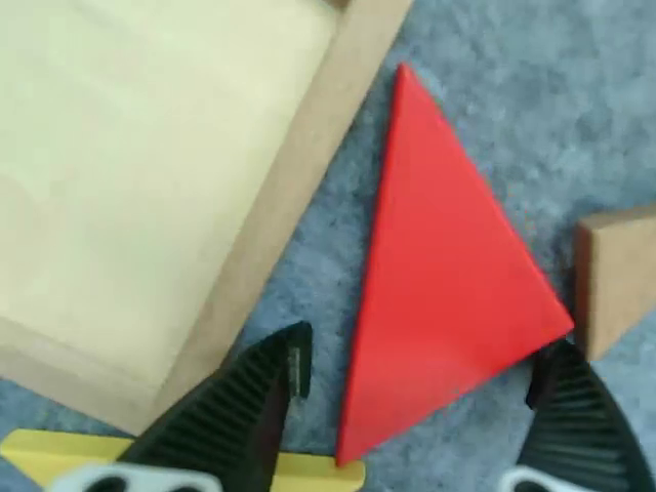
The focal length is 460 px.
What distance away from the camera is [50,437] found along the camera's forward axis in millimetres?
122

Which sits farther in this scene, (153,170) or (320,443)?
(320,443)

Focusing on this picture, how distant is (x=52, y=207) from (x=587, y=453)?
0.12 meters

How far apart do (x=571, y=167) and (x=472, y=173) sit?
2.4 cm

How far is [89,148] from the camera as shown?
9.8 centimetres

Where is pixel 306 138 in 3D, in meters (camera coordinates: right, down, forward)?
(-0.006, -0.021, 0.090)

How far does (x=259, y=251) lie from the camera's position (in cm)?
9.8

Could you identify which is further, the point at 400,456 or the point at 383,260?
the point at 400,456

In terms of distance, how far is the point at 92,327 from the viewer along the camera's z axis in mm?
111

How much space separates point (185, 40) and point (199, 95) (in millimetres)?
10

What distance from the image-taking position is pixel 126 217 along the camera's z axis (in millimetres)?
103

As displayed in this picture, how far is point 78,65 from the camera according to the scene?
0.09 metres

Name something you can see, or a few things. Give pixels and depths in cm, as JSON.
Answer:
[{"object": "tan block", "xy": [615, 278], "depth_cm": 9.9}, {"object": "red triangle", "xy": [441, 278], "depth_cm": 10.1}]

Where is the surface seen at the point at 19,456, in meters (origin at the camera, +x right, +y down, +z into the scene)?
(-0.081, 0.053, 0.117)

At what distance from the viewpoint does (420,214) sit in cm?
9.7

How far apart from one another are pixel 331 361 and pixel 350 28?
0.08 m

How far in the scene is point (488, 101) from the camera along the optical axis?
9.6 centimetres
